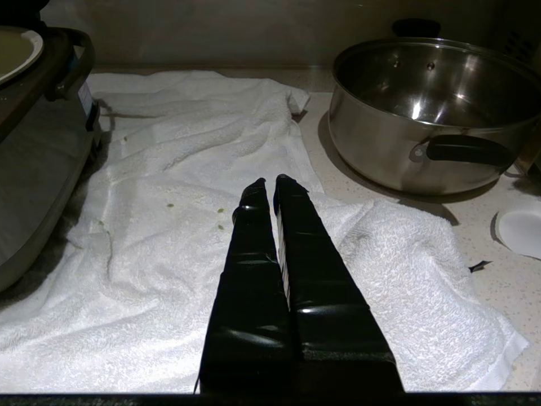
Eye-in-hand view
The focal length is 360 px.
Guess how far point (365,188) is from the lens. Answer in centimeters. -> Relative to the camera, point (365,188) sits at a depth of 48.8 cm.
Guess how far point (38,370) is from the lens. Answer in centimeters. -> Relative to the camera, point (38,370) sits at a depth of 29.8 cm.
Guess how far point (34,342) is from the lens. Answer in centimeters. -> Relative to the camera, point (34,342) sits at a depth of 31.0 cm.
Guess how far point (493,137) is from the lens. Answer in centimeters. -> Relative to the camera, point (493,137) sits at a depth of 39.1 cm.
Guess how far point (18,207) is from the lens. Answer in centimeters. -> Relative to the camera, point (18,207) sits at a depth of 30.6 cm.
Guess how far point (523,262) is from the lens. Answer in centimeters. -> Relative to the camera, point (523,262) sits at a depth of 41.2 cm.
